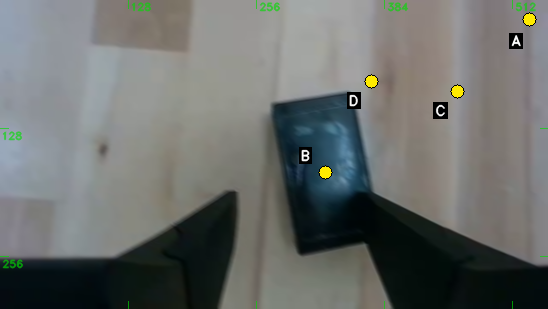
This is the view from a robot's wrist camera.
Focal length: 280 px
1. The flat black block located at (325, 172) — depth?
10 cm
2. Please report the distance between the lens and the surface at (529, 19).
13 cm
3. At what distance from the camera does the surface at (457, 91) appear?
13 cm
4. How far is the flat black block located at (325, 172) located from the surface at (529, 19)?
13 cm
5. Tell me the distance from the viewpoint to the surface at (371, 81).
13 cm
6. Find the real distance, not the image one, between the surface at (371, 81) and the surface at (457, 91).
4 cm
